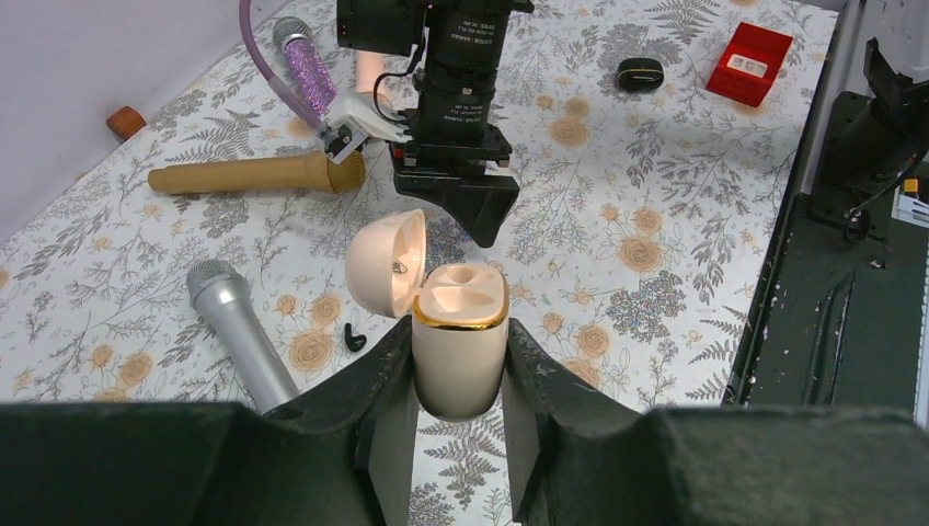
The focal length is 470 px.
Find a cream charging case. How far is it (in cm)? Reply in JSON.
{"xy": [459, 304], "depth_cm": 10.9}
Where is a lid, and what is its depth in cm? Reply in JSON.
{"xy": [385, 258], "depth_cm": 10.7}
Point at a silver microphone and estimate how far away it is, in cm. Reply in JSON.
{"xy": [217, 287], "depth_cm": 41.0}
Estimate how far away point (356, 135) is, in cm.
36.6
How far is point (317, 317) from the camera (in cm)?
44.3
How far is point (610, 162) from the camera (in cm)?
52.0
